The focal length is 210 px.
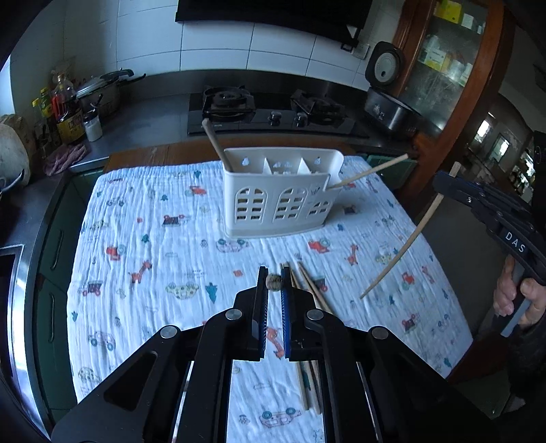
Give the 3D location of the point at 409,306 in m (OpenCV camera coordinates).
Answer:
(0.259, 0.168, 0.322)

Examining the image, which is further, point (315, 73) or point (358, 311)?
point (315, 73)

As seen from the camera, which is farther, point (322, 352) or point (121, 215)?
point (121, 215)

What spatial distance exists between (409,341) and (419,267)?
0.18 meters

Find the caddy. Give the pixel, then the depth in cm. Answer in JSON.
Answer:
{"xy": [282, 191], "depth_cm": 29.2}

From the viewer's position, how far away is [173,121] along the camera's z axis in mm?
621

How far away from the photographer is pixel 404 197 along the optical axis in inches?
42.52

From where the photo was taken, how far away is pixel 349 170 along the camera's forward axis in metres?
0.57

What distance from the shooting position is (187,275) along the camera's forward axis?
300 millimetres

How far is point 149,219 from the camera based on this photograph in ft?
1.14

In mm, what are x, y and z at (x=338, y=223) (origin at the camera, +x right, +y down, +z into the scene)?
(132, 6, 426)

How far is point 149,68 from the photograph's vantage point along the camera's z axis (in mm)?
657

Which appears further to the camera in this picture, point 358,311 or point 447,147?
point 447,147

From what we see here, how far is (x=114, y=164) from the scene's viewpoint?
1.399ft

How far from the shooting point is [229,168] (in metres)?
0.25

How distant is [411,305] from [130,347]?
48.7 centimetres

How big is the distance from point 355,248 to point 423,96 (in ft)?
4.00

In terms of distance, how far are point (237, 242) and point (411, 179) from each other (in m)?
1.10
